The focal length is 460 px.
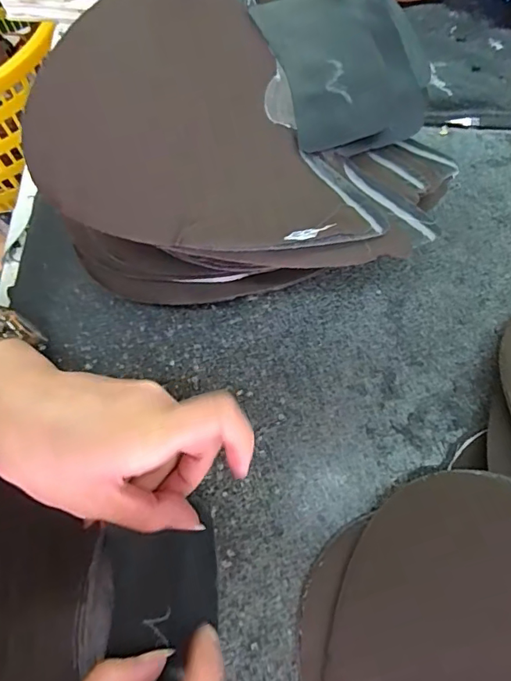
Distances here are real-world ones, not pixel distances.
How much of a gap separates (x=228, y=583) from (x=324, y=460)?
0.272 feet

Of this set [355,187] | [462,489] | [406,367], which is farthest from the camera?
[406,367]

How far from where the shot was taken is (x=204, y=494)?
0.927ft

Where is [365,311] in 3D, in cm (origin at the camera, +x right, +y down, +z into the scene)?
(7.4, -2.1, 30.2)

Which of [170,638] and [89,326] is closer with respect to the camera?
[170,638]

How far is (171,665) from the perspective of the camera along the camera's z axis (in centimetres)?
25.8

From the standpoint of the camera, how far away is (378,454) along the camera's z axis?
28.4 cm

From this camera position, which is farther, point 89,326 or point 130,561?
point 89,326

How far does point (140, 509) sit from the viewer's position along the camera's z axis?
0.251 m

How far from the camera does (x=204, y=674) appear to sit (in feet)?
0.755

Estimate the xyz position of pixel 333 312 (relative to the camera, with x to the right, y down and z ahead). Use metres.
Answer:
(0.053, -0.020, 0.301)

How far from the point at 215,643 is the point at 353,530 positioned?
88mm

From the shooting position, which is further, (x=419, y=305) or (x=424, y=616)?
(x=419, y=305)

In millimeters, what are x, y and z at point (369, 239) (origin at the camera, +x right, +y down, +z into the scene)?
(57, -51, 219)

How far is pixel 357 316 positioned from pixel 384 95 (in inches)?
5.32

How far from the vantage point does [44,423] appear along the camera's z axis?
23.0 centimetres

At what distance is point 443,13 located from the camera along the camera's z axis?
0.367 metres

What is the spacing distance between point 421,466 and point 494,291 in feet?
0.412

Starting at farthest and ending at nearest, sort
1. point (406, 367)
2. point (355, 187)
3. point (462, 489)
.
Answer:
point (406, 367), point (462, 489), point (355, 187)

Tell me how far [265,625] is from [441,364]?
0.583 feet

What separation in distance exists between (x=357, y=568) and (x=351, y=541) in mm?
13

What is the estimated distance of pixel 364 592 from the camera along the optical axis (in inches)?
10.23

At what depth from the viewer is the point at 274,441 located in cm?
28.7
